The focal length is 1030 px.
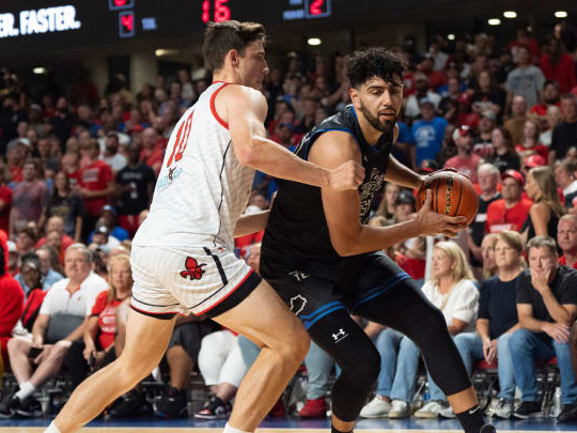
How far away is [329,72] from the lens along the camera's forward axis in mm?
14561

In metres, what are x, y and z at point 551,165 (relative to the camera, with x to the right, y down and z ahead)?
(2.52, -0.49, 9.81)

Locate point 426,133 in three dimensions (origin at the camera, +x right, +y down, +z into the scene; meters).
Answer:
(1.56, -0.94, 11.55)

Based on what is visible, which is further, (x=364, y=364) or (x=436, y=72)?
(x=436, y=72)

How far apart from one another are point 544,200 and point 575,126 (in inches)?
88.3

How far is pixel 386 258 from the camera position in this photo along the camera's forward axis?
4.54 m

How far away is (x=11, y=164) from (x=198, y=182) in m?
10.9

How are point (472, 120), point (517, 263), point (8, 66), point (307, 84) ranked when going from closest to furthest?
point (517, 263) → point (472, 120) → point (307, 84) → point (8, 66)

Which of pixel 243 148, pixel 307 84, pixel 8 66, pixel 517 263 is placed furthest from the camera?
pixel 8 66

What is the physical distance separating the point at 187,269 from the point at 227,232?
24 cm

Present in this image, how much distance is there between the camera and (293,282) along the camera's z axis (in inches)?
172

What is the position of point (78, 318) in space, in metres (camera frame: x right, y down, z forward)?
(-1.78, 0.86, 8.77)

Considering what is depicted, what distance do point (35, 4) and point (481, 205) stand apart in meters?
6.42

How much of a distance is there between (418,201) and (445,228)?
38cm

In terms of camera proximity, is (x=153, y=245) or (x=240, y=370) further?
(x=240, y=370)

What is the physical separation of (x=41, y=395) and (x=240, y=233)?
4.76 meters

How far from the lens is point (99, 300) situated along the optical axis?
8.43 m

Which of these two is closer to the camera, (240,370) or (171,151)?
(171,151)

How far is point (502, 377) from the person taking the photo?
6950 mm

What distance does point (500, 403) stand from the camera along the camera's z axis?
6881 mm

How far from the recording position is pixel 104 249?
10512 mm

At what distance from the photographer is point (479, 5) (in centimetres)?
1157

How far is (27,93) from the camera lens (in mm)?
16941
